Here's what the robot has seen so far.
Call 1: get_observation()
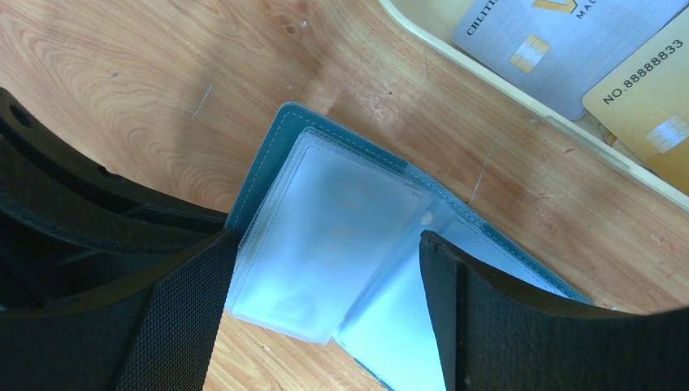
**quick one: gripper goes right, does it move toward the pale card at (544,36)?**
yes

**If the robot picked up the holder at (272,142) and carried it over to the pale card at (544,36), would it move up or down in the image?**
up

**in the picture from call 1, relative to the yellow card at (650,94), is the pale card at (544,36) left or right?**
left

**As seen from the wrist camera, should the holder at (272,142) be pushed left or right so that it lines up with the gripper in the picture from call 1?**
right

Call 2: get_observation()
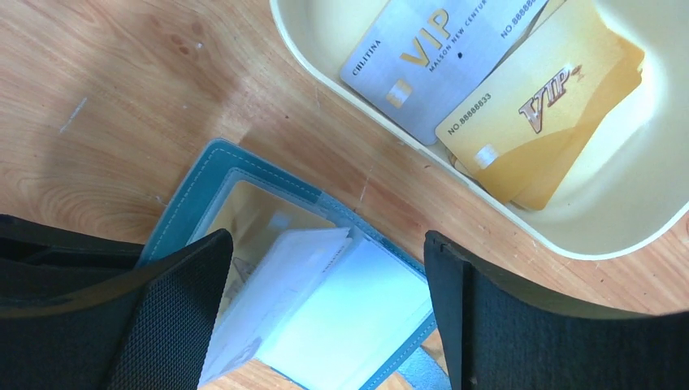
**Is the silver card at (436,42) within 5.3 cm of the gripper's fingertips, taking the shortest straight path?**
no

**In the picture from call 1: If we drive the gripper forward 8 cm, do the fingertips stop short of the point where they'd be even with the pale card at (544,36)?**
no

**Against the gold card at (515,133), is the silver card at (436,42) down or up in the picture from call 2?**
up

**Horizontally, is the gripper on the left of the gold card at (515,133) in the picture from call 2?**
yes

